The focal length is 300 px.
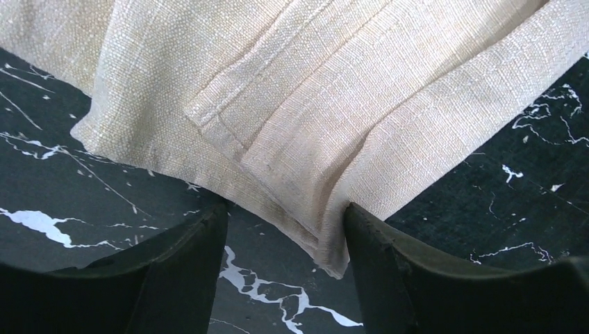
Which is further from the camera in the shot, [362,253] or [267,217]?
[267,217]

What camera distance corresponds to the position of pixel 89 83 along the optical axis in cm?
11.4

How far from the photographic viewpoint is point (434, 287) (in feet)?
0.191

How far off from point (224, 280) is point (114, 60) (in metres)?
0.120

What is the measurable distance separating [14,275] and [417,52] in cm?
13.7

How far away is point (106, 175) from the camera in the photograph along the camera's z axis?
136 mm

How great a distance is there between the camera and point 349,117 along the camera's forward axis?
13.2 cm

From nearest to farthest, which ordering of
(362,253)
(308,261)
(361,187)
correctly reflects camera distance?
(362,253)
(361,187)
(308,261)

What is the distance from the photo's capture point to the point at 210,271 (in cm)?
11.9

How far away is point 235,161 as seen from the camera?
13.3 cm

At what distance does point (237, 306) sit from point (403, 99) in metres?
0.143

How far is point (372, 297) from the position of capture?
10.0cm

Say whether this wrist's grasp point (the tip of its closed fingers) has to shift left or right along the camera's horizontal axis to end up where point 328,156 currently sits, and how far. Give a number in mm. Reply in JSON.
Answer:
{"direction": "right", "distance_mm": 20}

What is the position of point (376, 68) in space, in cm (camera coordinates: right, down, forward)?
(3.7, -4.2, 12.5)

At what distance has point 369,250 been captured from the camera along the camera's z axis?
104 mm

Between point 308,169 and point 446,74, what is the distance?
7.1 cm

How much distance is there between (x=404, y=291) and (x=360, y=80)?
0.086 metres

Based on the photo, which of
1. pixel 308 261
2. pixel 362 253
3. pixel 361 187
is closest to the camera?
pixel 362 253

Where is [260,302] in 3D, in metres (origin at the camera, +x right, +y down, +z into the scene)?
(-0.017, 0.078, 0.176)

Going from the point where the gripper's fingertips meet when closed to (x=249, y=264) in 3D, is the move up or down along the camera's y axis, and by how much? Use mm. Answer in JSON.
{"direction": "down", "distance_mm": 34}

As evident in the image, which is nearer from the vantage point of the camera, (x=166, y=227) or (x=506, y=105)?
(x=506, y=105)

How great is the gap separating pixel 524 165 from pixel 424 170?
7.6 centimetres

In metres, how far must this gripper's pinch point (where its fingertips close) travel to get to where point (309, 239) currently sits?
0.021

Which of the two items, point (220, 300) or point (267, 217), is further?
point (220, 300)

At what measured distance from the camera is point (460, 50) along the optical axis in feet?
0.405

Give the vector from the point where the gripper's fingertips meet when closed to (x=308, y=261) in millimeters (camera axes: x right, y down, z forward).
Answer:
(13, 34, 21)

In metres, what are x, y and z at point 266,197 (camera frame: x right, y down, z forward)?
(-0.011, 0.013, 0.142)
